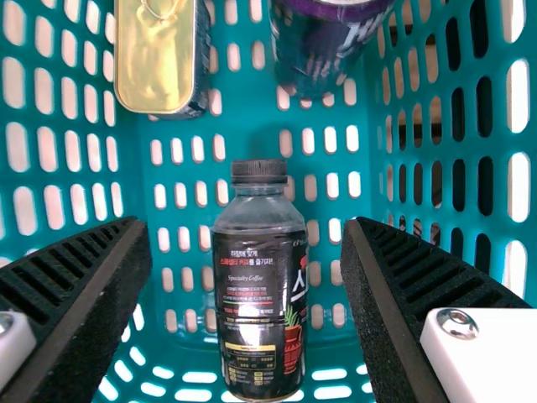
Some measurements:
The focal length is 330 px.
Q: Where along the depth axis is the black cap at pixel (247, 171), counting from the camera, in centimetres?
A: Approx. 21.7 centimetres.
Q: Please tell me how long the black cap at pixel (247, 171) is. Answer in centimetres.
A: Approx. 3.7 centimetres.
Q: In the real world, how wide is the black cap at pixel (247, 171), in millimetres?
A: Approx. 15 millimetres.
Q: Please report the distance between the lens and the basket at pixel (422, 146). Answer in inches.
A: Approx. 7.4 inches.
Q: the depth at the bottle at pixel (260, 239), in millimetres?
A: Approx. 205 millimetres.
